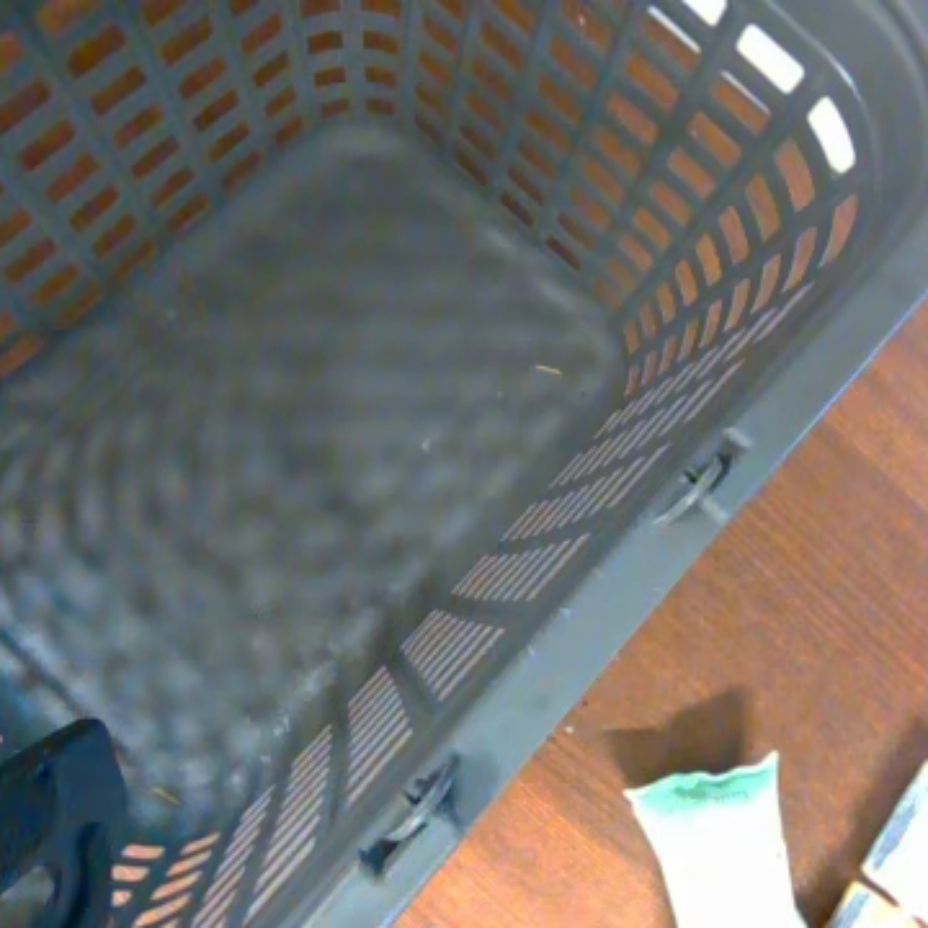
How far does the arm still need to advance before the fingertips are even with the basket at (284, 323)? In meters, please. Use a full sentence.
Looking down the gripper's axis, the fingertips are behind the basket at (284, 323) by 0.37 m.
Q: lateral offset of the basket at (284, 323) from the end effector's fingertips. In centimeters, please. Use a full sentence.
I need to move sideways to line up with the basket at (284, 323), and the move is 14 cm left.
